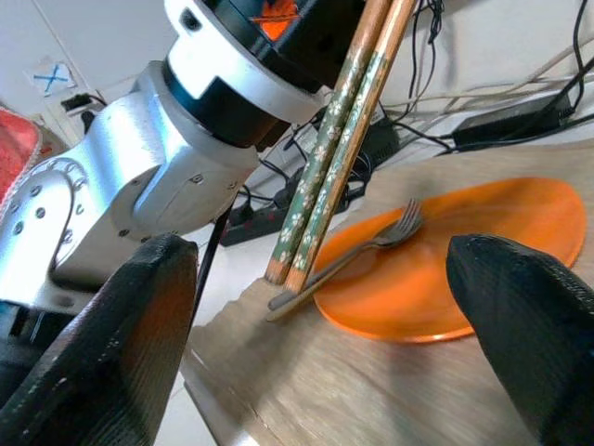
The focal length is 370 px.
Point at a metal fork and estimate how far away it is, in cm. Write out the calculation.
Position in the image: (403, 228)
Opposite edges: (268, 320), (421, 210)
Size in the image = sqrt((421 - 268)^2 + (320 - 210)^2) = 188 px
True size ≈ 19.5 cm
Distance = focal length * true size / size in the image = 370 * 19.5 / 188 = 38.4 cm
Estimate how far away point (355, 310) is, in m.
0.30
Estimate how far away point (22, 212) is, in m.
0.17
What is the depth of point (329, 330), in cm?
30.2
